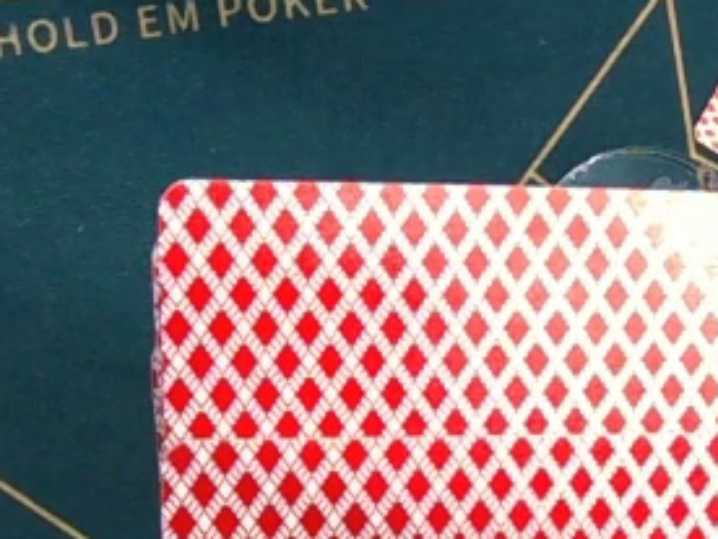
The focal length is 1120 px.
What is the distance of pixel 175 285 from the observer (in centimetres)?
10.5

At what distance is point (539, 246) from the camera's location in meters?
0.105

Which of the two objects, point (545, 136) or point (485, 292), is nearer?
point (485, 292)

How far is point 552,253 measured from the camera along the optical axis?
0.105m

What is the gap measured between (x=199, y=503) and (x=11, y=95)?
214 mm

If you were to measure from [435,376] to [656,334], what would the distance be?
0.022 metres

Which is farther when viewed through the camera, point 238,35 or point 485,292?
point 238,35

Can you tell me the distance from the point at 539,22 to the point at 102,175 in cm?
11.8

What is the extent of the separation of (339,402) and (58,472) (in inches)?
7.96

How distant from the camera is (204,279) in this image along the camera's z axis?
0.105 metres

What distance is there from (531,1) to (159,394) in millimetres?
219

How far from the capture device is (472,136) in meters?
0.295

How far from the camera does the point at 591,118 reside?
11.59 inches

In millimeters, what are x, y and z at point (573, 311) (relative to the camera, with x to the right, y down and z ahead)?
(20, 4, 105)

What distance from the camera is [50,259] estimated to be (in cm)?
29.3

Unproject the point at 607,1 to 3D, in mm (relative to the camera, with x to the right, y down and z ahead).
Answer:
(66, -70, 297)

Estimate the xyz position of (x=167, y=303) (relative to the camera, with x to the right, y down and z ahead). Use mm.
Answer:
(-17, 3, 105)

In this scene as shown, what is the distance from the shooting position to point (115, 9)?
29.8cm

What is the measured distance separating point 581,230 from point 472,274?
0.011 meters

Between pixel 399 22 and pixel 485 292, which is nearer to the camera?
pixel 485 292

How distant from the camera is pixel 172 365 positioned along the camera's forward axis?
0.105 metres
